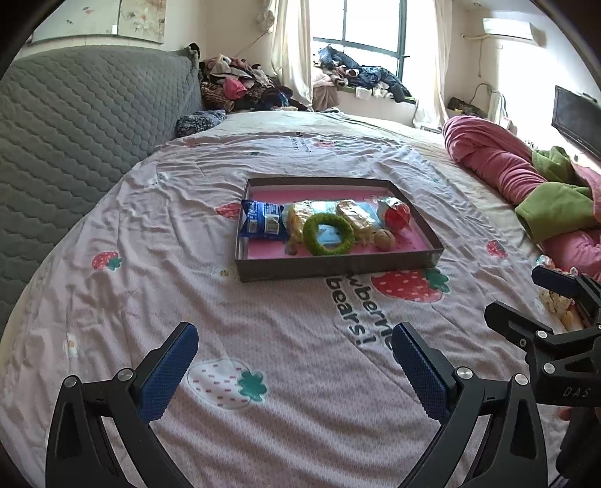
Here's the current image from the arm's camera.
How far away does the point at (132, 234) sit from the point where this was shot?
Its depth is about 34.1 cm.
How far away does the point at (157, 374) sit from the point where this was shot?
Its depth is about 6.6 cm.
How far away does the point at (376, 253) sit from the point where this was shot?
Its depth is about 28.7 cm.
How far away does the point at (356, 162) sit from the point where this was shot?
Its depth is about 57.1 cm.
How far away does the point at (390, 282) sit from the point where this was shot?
Its depth is about 29.4 cm.
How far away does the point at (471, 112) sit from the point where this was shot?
Its depth is about 188.6 cm.
